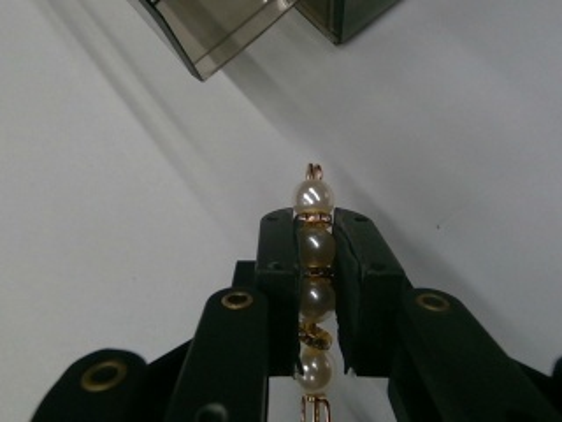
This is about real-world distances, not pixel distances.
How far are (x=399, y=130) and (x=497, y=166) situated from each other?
1.48 inches

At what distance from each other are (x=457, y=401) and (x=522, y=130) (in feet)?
0.420

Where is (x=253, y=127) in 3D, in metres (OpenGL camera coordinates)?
(-0.011, 0.033, -0.152)

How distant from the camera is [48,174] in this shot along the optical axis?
0.156 m

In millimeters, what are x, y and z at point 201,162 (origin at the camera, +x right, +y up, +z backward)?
(-32, 19, -151)

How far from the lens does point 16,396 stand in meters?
0.136

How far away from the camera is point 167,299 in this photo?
5.47 inches

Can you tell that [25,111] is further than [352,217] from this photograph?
Yes

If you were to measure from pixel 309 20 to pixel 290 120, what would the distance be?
46 mm

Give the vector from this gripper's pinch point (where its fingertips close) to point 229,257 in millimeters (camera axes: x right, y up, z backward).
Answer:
(-26, -9, -28)

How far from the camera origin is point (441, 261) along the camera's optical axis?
0.440 ft

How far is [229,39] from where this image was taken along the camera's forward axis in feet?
0.373

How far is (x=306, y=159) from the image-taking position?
147 mm

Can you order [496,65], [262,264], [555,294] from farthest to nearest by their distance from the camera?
[496,65]
[555,294]
[262,264]

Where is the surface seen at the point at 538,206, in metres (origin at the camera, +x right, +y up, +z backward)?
(0.091, 0.002, -0.137)

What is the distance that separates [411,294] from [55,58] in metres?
0.182

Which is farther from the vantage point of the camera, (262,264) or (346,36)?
(346,36)

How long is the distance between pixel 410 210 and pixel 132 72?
0.129 m

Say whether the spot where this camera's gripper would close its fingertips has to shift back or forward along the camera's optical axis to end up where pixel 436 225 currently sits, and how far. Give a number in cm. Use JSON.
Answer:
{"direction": "forward", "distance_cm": 2.4}

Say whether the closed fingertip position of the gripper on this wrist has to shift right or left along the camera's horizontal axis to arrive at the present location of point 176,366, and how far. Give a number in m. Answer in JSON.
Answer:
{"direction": "left", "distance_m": 0.025}

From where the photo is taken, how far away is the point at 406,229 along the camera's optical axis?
138 mm

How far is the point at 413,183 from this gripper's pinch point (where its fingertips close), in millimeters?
55

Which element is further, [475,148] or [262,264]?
[475,148]

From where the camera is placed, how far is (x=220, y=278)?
0.139m

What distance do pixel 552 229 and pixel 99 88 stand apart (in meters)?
0.186

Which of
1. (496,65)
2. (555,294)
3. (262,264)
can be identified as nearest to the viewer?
(262,264)

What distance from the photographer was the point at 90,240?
5.81 inches
